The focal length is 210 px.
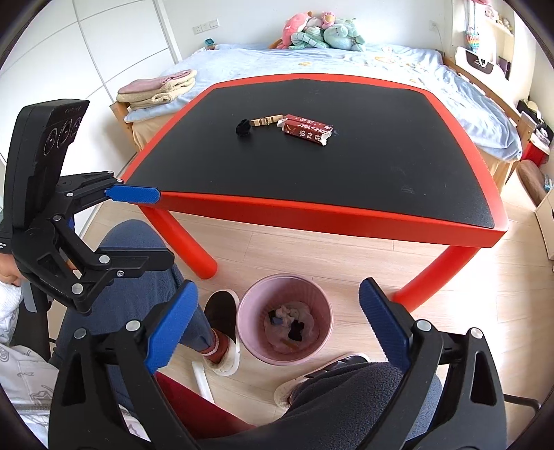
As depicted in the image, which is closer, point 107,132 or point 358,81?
point 358,81

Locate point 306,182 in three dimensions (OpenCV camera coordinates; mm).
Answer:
(38, -53, 266)

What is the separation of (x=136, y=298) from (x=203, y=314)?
19.3 cm

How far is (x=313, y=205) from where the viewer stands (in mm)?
244

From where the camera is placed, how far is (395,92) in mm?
409

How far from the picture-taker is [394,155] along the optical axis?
0.895 ft

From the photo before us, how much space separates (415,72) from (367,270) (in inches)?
41.09

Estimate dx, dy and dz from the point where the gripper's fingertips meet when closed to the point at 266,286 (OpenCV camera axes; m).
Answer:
(-0.027, 0.109, 0.360)

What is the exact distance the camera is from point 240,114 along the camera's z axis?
41.1 cm

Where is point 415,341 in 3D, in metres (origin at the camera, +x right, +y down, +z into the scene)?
(0.053, 0.045, 0.060)

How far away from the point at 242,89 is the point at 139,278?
1.748 feet

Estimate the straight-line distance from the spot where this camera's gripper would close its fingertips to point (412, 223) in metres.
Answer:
0.18

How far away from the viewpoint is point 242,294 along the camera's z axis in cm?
67.4

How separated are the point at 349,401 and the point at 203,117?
0.56 metres

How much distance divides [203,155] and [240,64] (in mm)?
972

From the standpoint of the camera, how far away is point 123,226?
270mm

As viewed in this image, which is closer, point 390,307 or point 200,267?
point 390,307

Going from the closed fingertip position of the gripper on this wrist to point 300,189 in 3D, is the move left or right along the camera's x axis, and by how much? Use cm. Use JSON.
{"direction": "right", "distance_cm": 2.7}

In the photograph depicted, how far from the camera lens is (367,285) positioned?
0.332ft

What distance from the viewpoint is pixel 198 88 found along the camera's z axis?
0.80 meters

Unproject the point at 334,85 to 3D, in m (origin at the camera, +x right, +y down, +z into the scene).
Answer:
(0.148, -0.356, 0.449)

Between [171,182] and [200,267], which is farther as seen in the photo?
[200,267]

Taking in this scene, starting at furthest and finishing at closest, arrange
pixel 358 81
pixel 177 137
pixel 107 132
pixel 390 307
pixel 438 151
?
pixel 107 132 → pixel 358 81 → pixel 177 137 → pixel 438 151 → pixel 390 307

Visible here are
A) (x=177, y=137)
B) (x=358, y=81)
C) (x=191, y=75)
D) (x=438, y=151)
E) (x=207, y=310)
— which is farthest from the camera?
(x=191, y=75)

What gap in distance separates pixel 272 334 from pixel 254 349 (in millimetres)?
181

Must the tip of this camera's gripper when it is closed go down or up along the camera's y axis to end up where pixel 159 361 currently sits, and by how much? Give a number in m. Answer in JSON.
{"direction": "down", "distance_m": 0.017}

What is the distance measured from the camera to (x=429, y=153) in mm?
267
